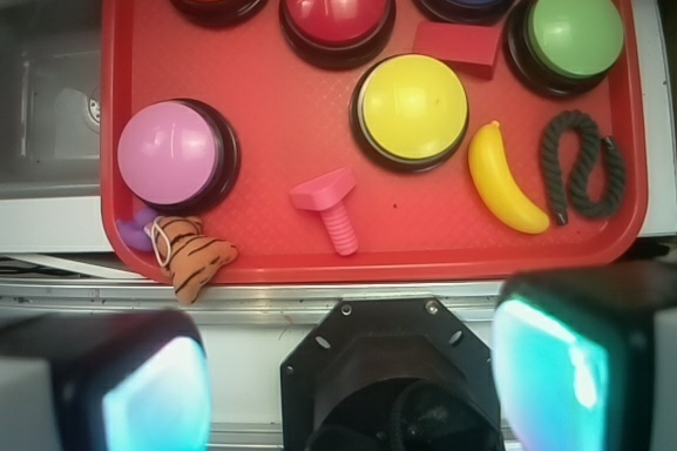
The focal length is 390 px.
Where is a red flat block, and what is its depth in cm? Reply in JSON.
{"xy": [459, 48], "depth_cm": 27.9}
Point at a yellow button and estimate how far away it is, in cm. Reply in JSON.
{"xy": [412, 110], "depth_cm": 25.9}
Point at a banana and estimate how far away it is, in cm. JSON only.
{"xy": [507, 179], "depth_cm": 27.9}
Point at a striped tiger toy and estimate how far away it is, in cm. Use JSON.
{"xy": [196, 255], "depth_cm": 26.3}
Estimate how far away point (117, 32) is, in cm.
28.3
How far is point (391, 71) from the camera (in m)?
0.261
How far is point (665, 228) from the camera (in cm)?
30.0
